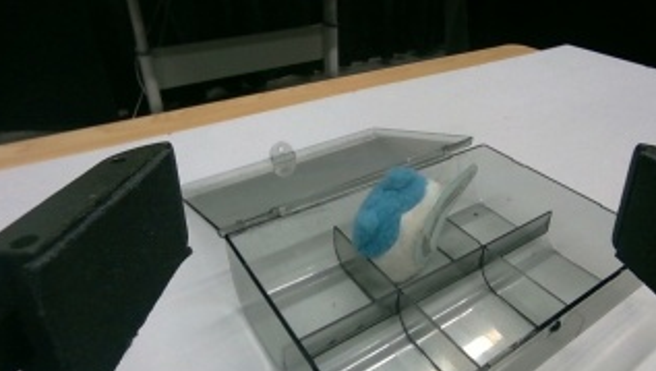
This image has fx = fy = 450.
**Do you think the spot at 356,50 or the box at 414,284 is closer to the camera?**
The box at 414,284.

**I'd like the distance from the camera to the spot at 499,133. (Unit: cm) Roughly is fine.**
Around 41cm.

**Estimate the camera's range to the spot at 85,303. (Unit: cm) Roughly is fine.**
Around 6cm.

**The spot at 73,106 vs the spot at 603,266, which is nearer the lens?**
The spot at 603,266.

